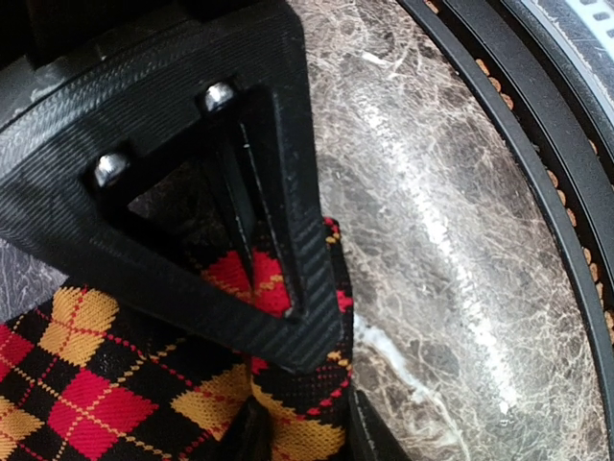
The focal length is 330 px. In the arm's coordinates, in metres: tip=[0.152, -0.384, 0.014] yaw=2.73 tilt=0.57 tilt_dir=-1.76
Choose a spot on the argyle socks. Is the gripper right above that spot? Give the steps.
Argyle socks: pixel (86, 384)
Spot straight below the gripper: (306, 406)
Gap right in the image ~ -0.080 m
Gap up in the image ~ 0.000 m
Image right, in the arm's axes = (cos(yaw), sin(yaw)) = (cos(2.73), sin(2.73)) = (-0.916, 0.400)
Image up, in the arm's axes = (-sin(yaw), cos(yaw)) = (-0.400, -0.916)
Move = gap right * image right + gap up * image up = -0.080 * (-0.916, 0.400) + 0.000 * (-0.400, -0.916) = (0.073, -0.032) m
New position = tip + move = (0.152, -0.384) + (0.073, -0.032) = (0.225, -0.416) m
Length of the move = sqrt(0.073**2 + (-0.032)**2) = 0.080 m
Lined up (within 0.02 m)? 0.080 >= 0.02, so no
